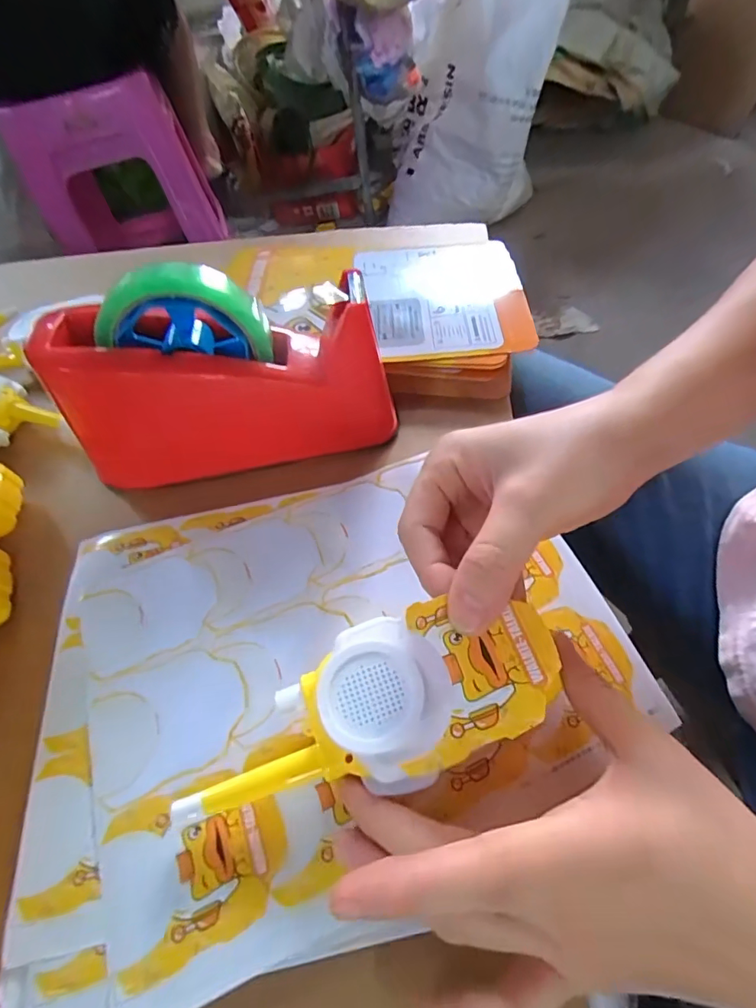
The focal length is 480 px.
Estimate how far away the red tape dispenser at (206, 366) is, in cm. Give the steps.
Edges: (35, 375), (371, 312)
Actual span ≈ 20.9 cm
Span in pixels = √((371 − 35)² + (375 − 312)²) = 342 px
Distance from the camera = focal length × actual span ÷ span in pixels = 480 × 20.9 ÷ 342 = 29.3 cm
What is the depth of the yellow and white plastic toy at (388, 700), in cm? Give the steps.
Edges: (171, 808), (561, 664)
Actual span ≈ 16.8 cm
Span in pixels = √((561 − 171)² + (808 − 664)²) = 416 px
Distance from the camera = focal length × actual span ÷ span in pixels = 480 × 16.8 ÷ 416 = 19.4 cm
